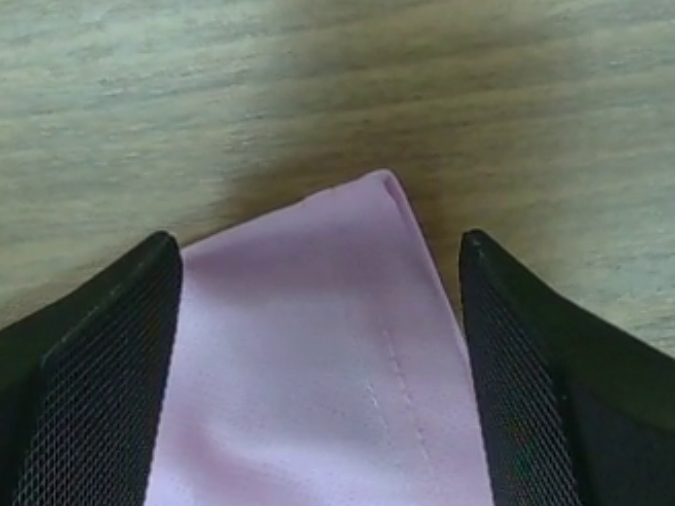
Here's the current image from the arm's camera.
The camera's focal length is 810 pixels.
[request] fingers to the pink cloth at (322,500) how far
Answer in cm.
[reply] 7.0cm
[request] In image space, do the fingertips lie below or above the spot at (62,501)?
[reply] above
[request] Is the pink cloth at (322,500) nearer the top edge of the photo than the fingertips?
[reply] no
